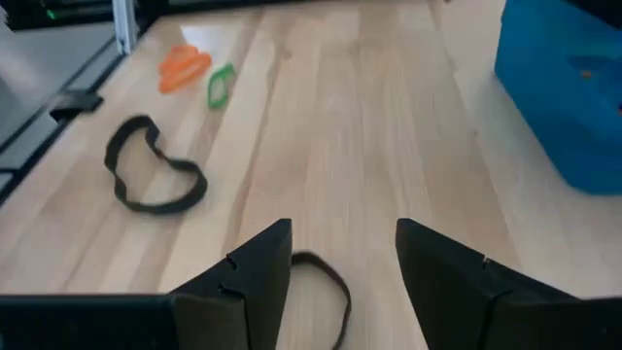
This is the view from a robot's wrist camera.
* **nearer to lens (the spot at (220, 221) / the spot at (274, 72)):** The spot at (220, 221).
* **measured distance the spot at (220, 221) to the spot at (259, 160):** 2.6 in.
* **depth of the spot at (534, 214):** 8.4 in.
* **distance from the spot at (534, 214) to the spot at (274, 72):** 11.4 in.
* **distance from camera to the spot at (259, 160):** 11.0 in.
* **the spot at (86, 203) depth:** 10.7 in.
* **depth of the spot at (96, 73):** 16.6 in.
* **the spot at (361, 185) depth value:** 9.8 in.
